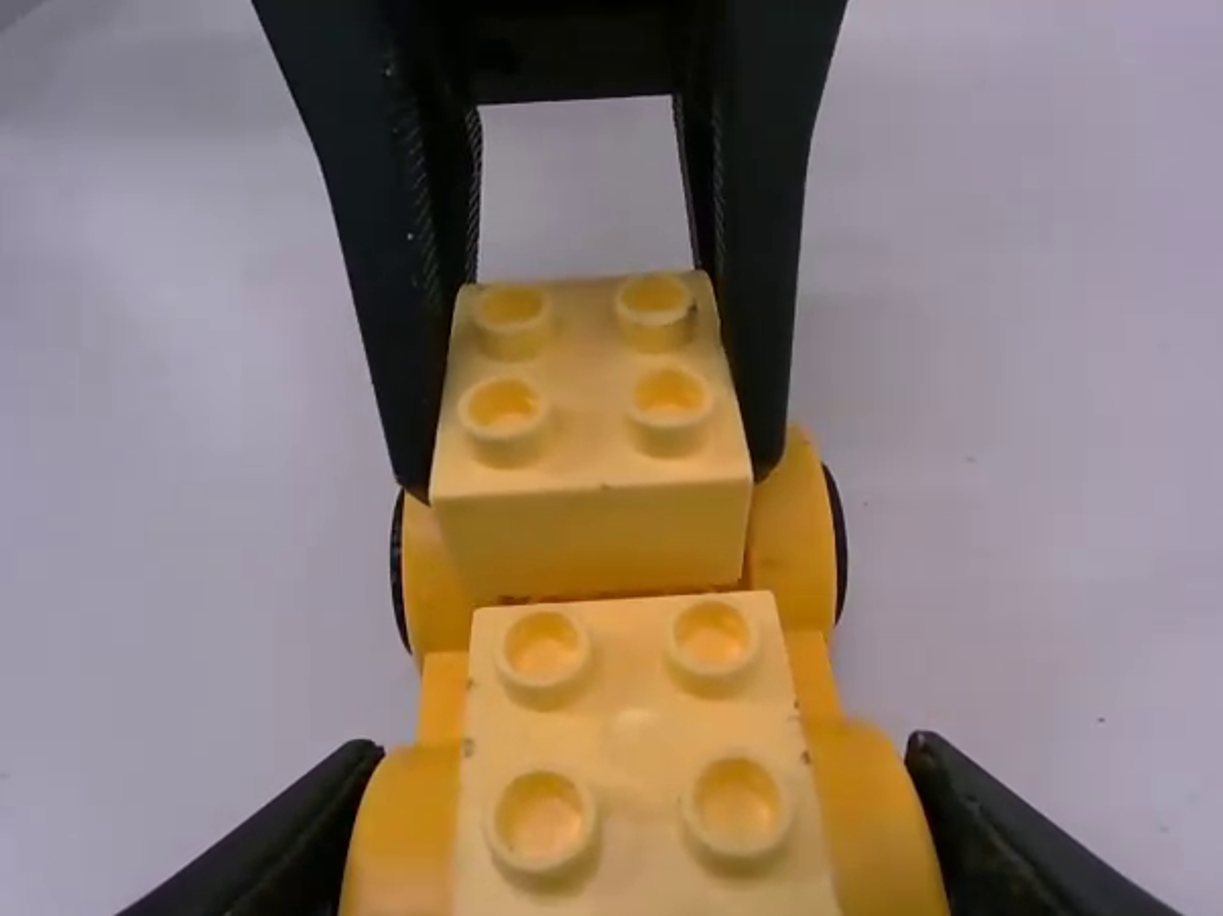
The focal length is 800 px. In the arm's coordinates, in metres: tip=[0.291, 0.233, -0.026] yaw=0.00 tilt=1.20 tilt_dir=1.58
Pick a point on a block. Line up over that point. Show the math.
Block: at (594, 476)
Where the gripper would land: (640, 782)
Gap right in the picture ≈ -0.004 m
Gap up in the picture ≈ 0.018 m
Picture right, in the arm's axes = (cos(yaw), sin(yaw)) = (cos(0.00), sin(0.00)) = (1.000, 0.000)
Picture up, in the arm's axes = (-sin(yaw), cos(yaw)) = (0.000, 1.000)
Move = gap right × picture right + gap up × picture up = -0.004 × (1.000, 0.000) + 0.018 × (0.000, 1.000) = (-0.004, 0.018) m
Target = tip + move = (0.291, 0.233) + (-0.004, 0.018) = (0.287, 0.251) m
Length of the move = √((-0.004)² + 0.018²) = 0.018 m
Lined up before moving (within 0.02 m)? 0.018 < 0.02, so yes
